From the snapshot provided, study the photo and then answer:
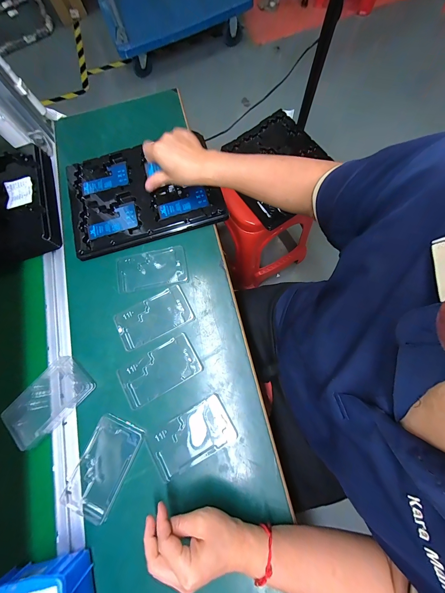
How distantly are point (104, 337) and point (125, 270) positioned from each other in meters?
0.123

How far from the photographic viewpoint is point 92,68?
1.615 meters

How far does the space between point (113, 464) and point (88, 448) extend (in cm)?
4.6

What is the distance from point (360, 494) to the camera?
0.241 metres

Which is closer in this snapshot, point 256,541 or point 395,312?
point 395,312

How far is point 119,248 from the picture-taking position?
18.04 inches

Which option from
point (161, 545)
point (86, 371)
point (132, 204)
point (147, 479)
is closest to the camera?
point (161, 545)

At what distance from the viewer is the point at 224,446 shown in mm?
367

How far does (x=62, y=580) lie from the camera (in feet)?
0.946

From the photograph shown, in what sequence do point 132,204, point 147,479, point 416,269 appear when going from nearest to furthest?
1. point 416,269
2. point 147,479
3. point 132,204

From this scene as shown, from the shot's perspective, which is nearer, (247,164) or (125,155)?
(247,164)

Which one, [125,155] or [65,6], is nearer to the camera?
[125,155]

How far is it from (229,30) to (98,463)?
7.383ft

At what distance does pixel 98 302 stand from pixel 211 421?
28.1 cm

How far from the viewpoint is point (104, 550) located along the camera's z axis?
0.340m

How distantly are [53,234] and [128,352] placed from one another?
0.896 ft

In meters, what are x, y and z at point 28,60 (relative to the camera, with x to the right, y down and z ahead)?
(-1.324, -1.612, 1.666)

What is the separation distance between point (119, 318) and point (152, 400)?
5.83 inches

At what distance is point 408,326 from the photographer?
0.559 ft

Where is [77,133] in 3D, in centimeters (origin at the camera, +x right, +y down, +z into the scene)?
(-33.9, -38.2, 57.1)

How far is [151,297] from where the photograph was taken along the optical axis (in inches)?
17.15

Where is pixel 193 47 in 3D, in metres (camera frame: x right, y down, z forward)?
(-0.186, -1.615, 1.582)

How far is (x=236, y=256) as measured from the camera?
1.072m
